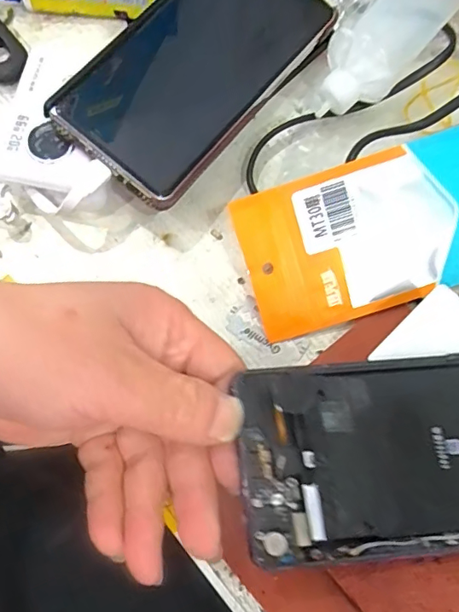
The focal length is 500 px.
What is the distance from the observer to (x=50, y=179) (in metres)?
0.252

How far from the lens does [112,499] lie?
0.191 m

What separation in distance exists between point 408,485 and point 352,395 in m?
0.038

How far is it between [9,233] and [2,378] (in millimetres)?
129

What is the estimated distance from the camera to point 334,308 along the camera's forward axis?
0.252 metres

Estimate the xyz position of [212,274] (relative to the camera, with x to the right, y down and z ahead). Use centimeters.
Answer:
(-1.0, -1.5, 26.4)

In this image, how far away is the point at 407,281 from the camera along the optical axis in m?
0.251

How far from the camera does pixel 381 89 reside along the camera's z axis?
277 millimetres

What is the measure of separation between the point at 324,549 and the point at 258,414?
0.054 metres

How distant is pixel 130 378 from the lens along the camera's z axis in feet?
0.557

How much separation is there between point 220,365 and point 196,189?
11.7cm

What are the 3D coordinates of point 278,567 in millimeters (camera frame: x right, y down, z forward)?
(18, 94, 172)

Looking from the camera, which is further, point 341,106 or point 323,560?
point 341,106

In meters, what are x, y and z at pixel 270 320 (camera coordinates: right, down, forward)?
(0.020, 0.008, 0.254)

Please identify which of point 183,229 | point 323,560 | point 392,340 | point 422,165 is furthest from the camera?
point 183,229

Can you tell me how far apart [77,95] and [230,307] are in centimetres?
12.7

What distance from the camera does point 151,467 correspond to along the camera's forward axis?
0.197 metres

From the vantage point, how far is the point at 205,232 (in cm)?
27.3

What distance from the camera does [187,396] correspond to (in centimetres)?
17.9

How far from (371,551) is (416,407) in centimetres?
5.7

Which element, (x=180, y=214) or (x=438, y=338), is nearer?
(x=438, y=338)

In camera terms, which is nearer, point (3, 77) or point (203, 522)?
point (203, 522)

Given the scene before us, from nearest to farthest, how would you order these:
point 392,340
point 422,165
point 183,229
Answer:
point 392,340 → point 422,165 → point 183,229
